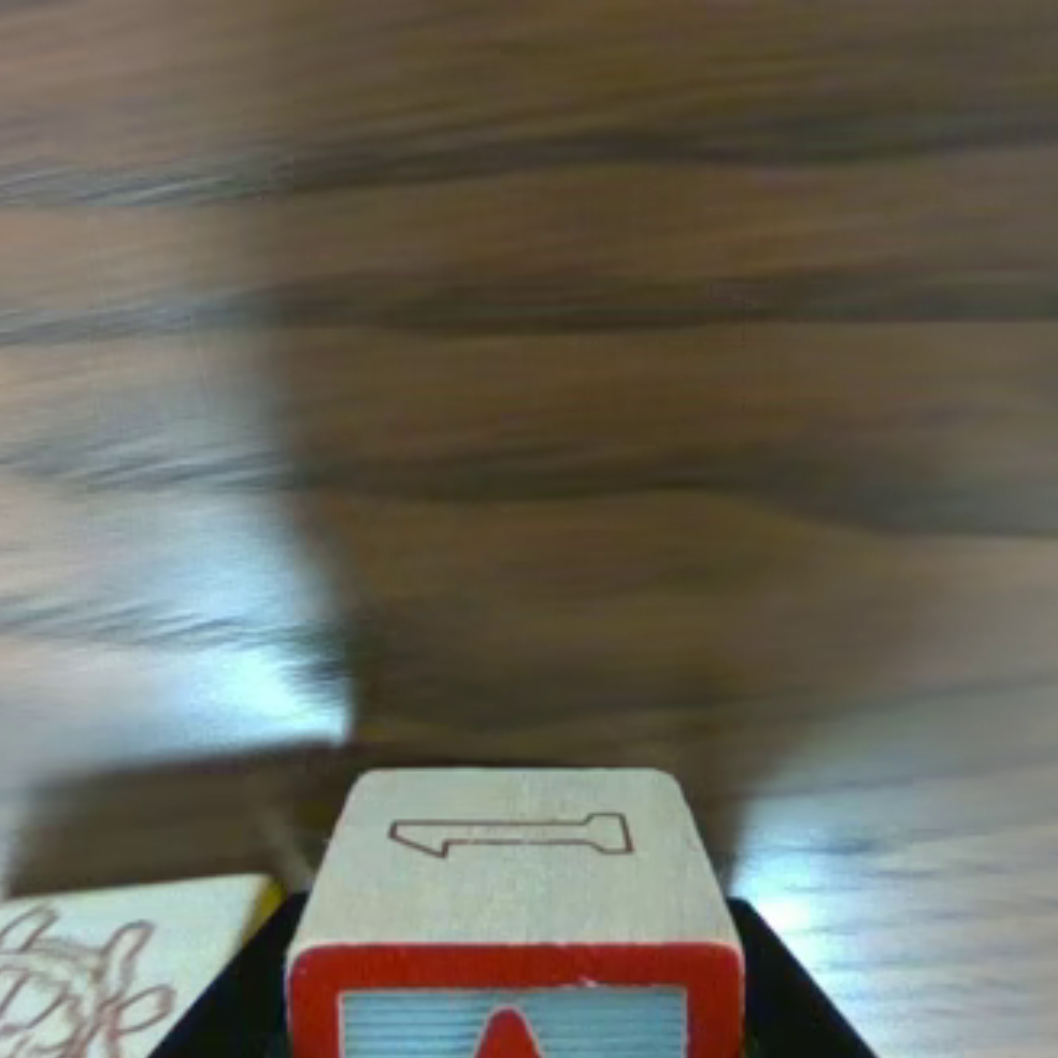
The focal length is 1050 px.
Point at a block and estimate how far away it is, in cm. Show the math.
Position in the image: (517, 953)
Opposite edges: (288, 964), (740, 964)
Size in the image = 740 − 288 = 452 px
Real size ≈ 3.1 cm
Depth = focal length × real size ÷ size in the image = 1050 × 3.1 ÷ 452 = 7.2 cm
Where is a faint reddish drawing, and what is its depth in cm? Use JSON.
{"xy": [53, 1001], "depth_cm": 9.4}
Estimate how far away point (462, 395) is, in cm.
8.2
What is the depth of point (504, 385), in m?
0.08
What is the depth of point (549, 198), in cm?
7.6
